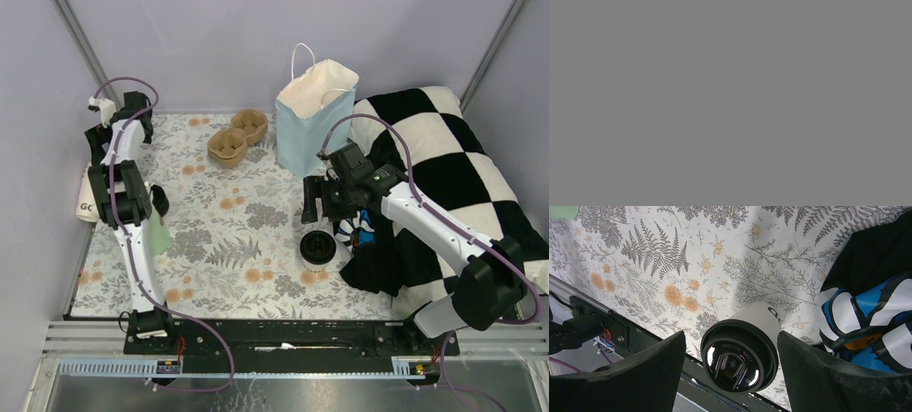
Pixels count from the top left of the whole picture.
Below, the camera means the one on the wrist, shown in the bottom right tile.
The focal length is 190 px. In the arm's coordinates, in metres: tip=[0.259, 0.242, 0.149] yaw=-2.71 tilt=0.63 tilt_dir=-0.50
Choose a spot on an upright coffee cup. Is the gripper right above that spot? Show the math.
Upright coffee cup: at (741, 349)
Spot straight below the gripper: (770, 289)
Error right in the image ≈ 0.001 m
Error up in the image ≈ -0.030 m
Image right, in the arm's axes = (cos(yaw), sin(yaw)) = (cos(-2.71), sin(-2.71)) = (-0.908, -0.418)
Image up, in the arm's axes = (-sin(yaw), cos(yaw)) = (0.418, -0.908)
Move = error right × image right + error up × image up = 0.001 × (-0.908, -0.418) + (-0.030) × (0.418, -0.908) = (-0.013, 0.027) m
Target = tip + move = (0.259, 0.242) + (-0.013, 0.027) = (0.246, 0.269) m
Length of the move = √((-0.013)² + 0.027²) = 0.030 m
Lined up (within 0.02 m)? 0.030 ≥ 0.02, so no
